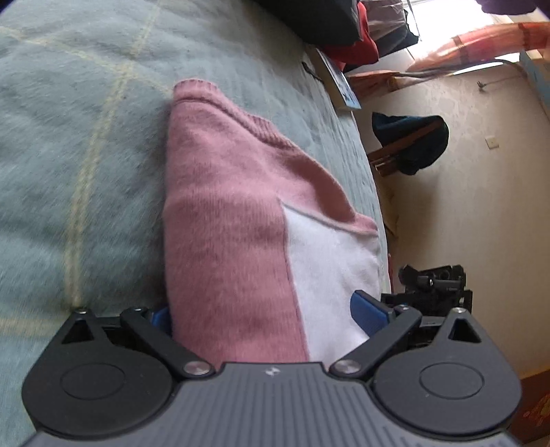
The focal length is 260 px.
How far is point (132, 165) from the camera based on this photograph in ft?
0.389

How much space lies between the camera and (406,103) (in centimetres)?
156.7

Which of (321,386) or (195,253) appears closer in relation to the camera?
(321,386)

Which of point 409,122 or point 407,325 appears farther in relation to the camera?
point 409,122

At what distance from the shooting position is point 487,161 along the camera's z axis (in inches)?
46.96

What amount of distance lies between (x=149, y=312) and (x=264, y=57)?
13.57 inches

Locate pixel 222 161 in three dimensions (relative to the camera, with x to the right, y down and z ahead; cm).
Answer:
(-2.6, -3.7, 12.9)

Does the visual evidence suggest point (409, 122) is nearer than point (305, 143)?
No

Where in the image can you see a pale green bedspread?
(69, 138)

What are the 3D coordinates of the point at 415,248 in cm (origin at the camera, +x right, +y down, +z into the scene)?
(93.2, 10.4, 148.7)

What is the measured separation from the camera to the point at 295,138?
0.295 metres

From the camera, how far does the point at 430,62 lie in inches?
53.28

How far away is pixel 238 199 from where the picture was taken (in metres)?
0.123

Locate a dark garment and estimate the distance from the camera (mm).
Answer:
(426, 150), 1142 mm

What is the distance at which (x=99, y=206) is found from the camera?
0.327ft

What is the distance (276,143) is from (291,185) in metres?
0.036

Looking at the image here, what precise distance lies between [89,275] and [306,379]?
0.095 meters

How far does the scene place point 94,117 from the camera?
3.98 inches

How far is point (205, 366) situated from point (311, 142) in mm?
325
